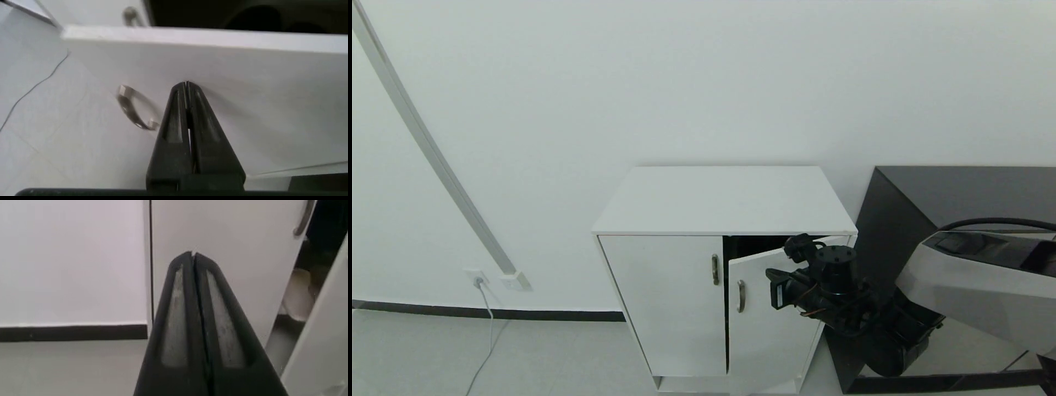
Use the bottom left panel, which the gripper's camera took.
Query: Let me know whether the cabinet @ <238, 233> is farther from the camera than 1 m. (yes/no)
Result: No.
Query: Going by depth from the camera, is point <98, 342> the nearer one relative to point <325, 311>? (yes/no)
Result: No.
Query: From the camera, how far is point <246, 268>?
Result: Approximately 0.649 m.
